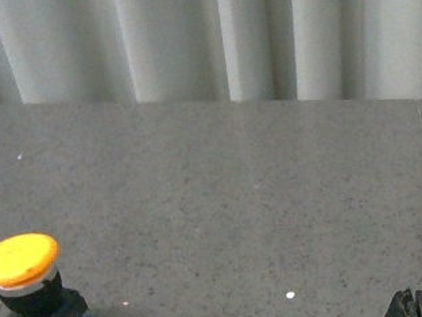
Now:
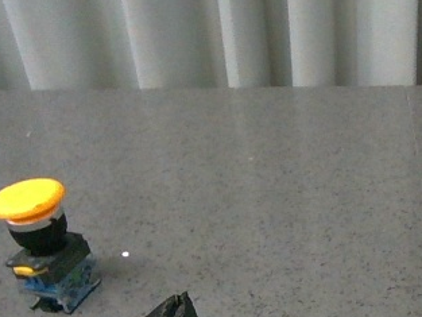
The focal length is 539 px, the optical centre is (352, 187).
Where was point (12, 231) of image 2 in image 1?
[1, 295]
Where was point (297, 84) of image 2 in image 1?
[302, 97]
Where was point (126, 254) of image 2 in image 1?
[126, 303]
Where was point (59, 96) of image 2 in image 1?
[53, 111]
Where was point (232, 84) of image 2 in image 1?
[234, 97]
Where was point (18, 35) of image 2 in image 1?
[8, 46]
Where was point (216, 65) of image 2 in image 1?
[217, 76]
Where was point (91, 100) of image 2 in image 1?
[86, 115]
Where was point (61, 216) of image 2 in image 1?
[55, 276]
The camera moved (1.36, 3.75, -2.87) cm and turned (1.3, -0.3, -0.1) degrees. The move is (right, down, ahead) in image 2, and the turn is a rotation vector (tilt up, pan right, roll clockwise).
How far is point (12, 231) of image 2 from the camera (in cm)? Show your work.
Same point in image 1: (1, 295)
Lens distortion: too large to triangulate
Depth ≈ 30.5 cm
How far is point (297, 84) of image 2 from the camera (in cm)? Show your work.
Same point in image 1: (302, 97)
Lens distortion: small
Corrected for the turn = (302, 97) rotated by (-1.3, 0.3, 0.1) degrees = (305, 109)
Shift in y = 109 - 84 = 25 px
Pixels from centre = 109 - 187 = -78 px
Depth = (focal length · move down - pixels from centre · move ahead) / shift = (539 · 3.75 - (-78) · (-2.87)) / 25 = (2021.25 - 223.86) / 25 = 1797.39 / 25 = 71.9 cm
